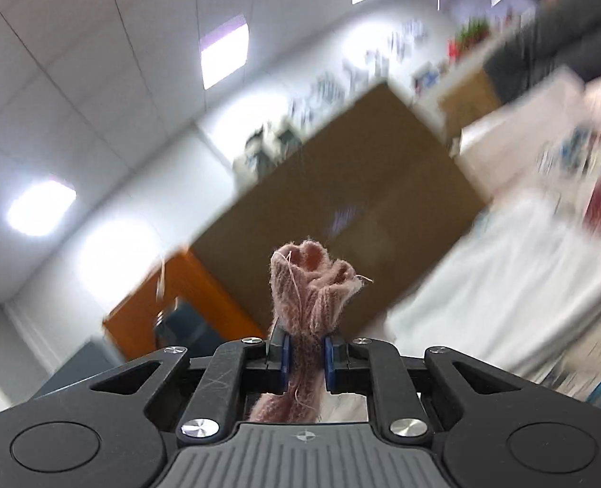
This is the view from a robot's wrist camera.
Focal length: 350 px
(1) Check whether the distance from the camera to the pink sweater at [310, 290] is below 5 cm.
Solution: no
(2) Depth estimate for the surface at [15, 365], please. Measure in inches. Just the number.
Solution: 107.5
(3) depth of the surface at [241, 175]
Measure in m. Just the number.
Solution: 3.683
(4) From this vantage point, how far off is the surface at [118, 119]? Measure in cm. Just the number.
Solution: 267.8
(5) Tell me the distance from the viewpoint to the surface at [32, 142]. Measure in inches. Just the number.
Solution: 77.1
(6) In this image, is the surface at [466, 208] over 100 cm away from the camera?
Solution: no
